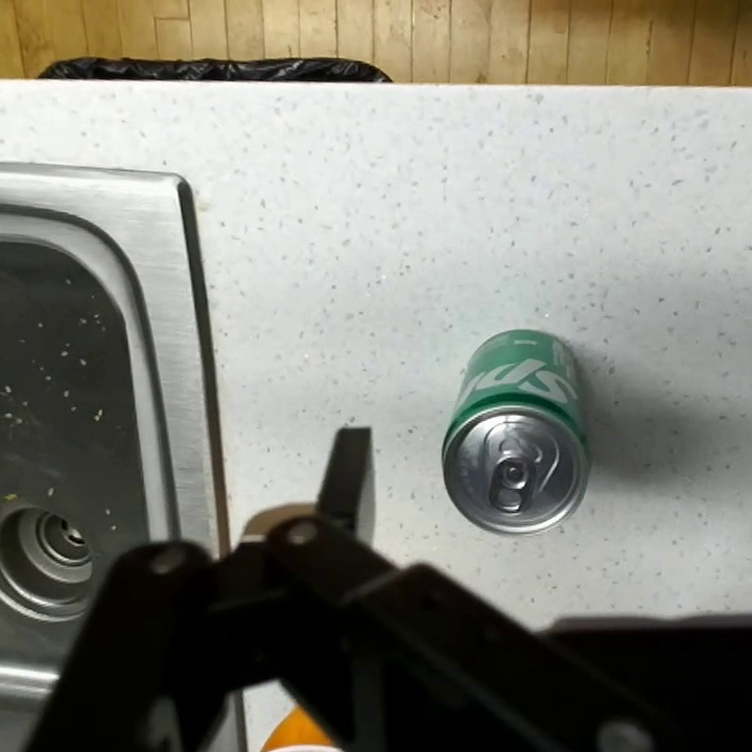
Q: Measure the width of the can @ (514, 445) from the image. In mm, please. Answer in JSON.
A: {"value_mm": 53}
